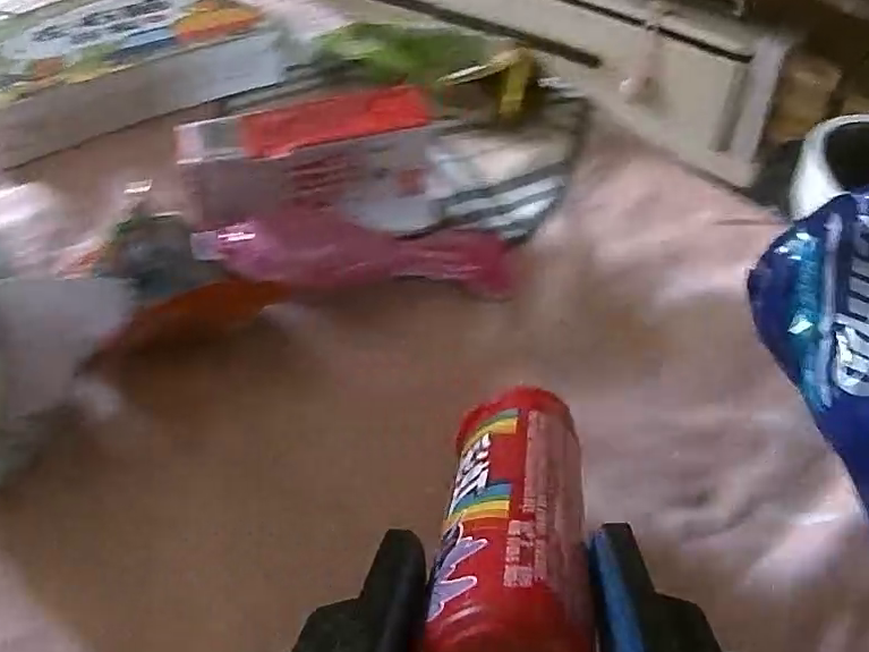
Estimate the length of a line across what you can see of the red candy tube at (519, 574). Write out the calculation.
Real span ~ 2.4 cm
Edges: (437, 557), (589, 589)
Span in pixels = sqrt((589 - 437)**2 + (589 - 557)**2) = 155 px
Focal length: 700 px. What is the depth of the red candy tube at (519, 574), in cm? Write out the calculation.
Distance = focal length * real span / span in pixels = 700 * 2.4 / 155 = 10.8 cm
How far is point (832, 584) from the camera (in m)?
0.172
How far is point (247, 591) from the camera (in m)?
0.157
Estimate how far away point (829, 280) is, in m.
0.144
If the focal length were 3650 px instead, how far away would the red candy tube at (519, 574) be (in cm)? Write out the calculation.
Distance = focal length * real span / span in pixels = 3650 * 2.4 / 155 = 56.5 cm
